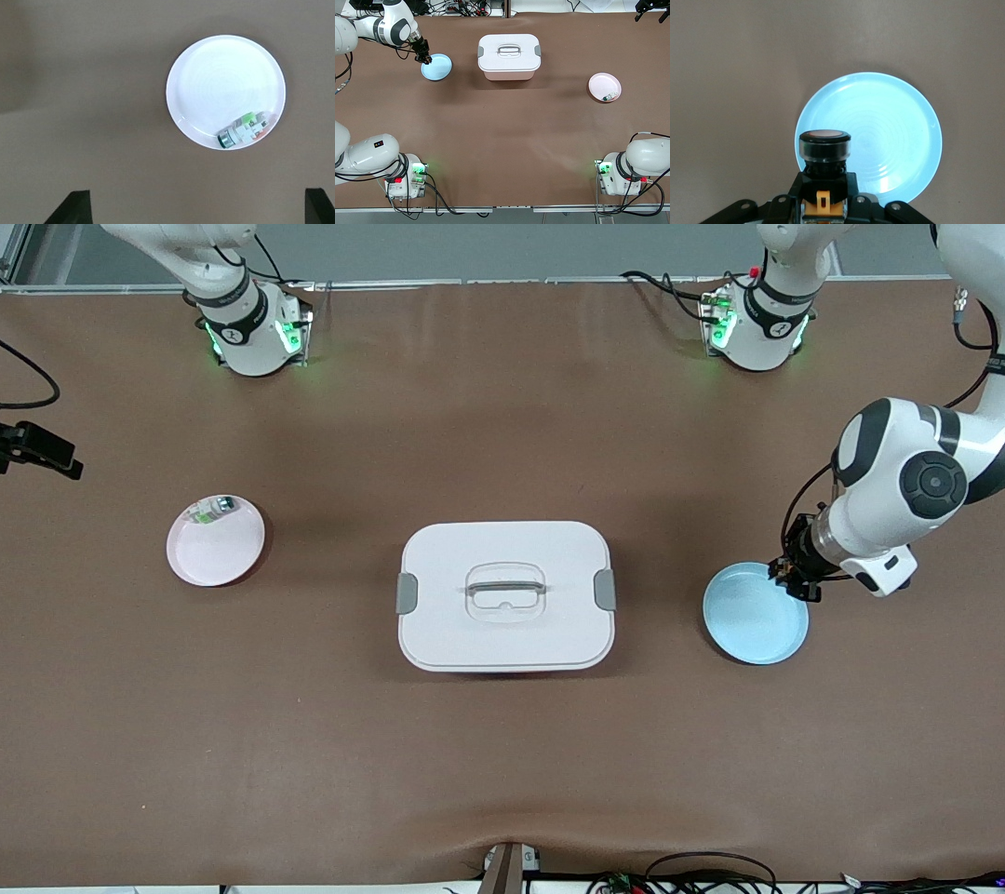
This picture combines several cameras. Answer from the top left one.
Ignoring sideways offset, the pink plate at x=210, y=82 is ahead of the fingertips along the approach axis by 407 mm.
